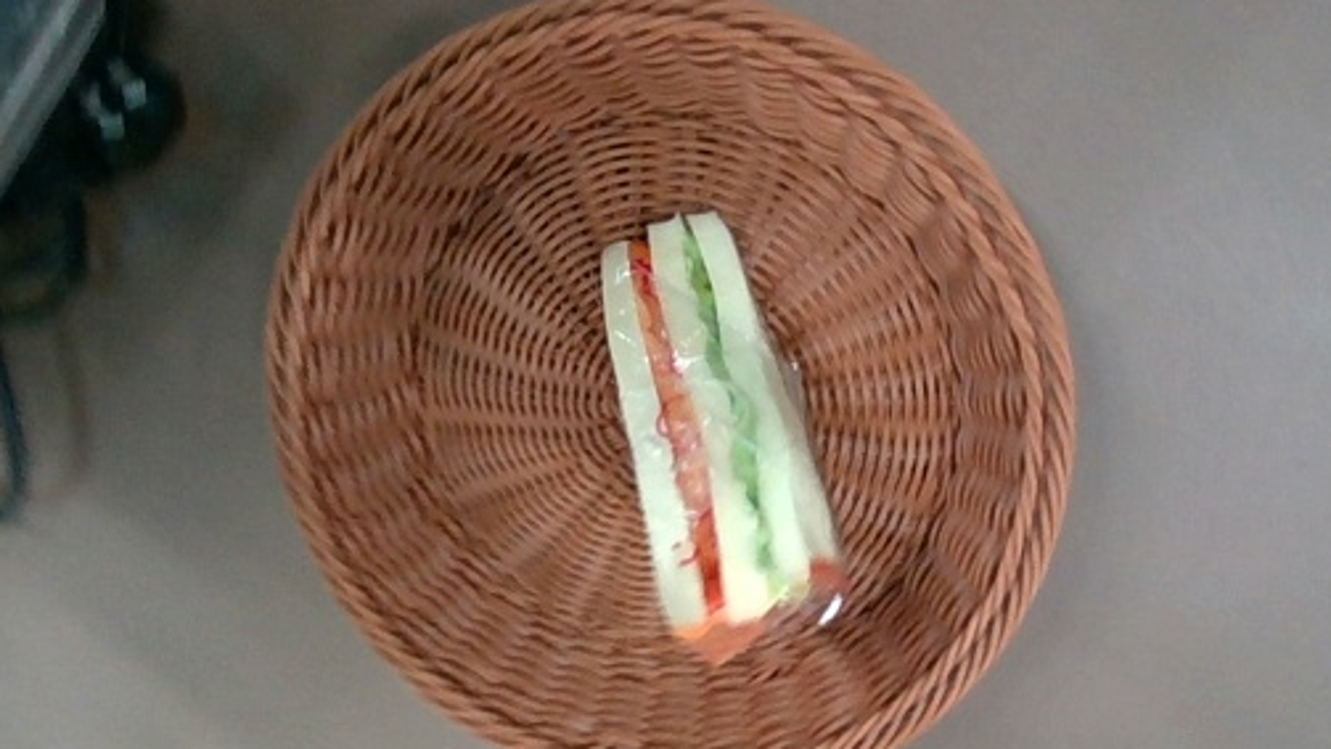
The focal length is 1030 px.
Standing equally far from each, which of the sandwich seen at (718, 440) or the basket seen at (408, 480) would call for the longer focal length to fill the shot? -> the sandwich
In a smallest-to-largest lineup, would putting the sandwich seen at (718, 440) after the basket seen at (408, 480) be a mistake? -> yes
